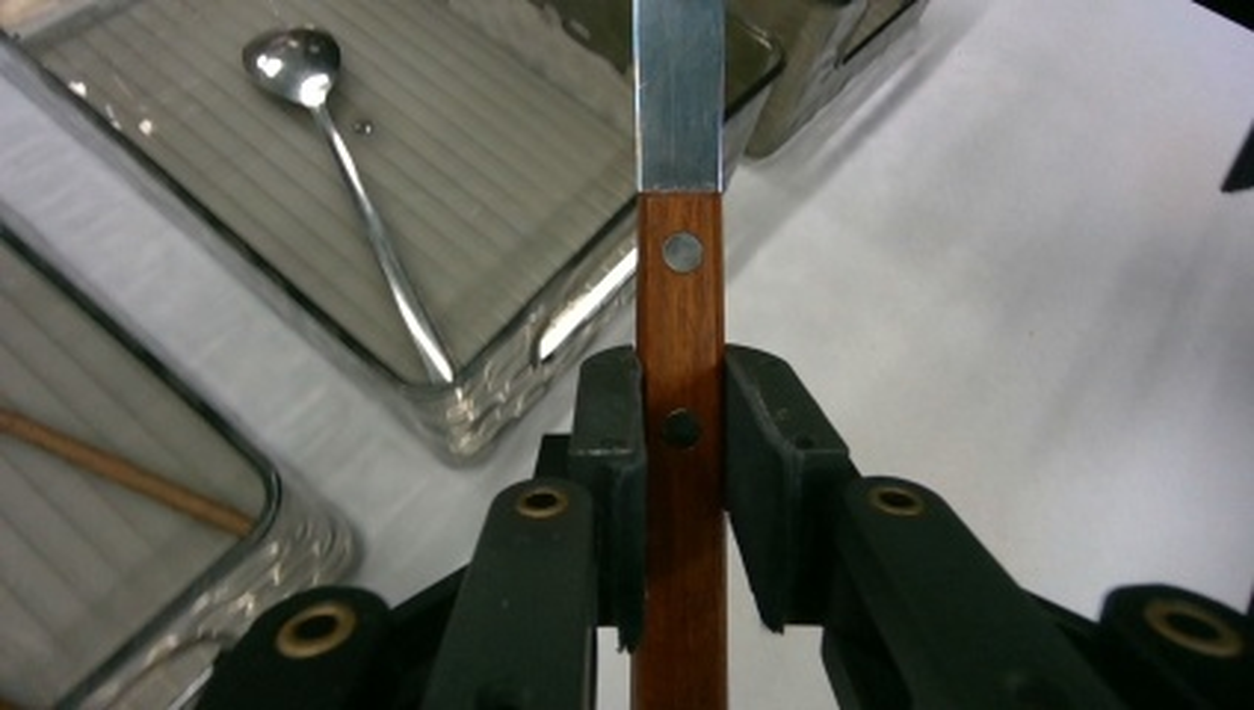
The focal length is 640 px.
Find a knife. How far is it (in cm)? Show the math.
Pixel: (675, 36)
Edge pixels: (640, 355), (723, 355)
Size in pixels = 723 - 640 = 83 px
Real size ≈ 1.2 cm
Depth = focal length × real size / size in pixels = 640 × 1.2 / 83 = 9.3 cm
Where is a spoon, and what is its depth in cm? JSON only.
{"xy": [288, 54], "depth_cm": 26.1}
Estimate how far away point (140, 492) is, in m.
0.193
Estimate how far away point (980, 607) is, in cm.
5.3
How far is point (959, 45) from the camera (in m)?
0.324
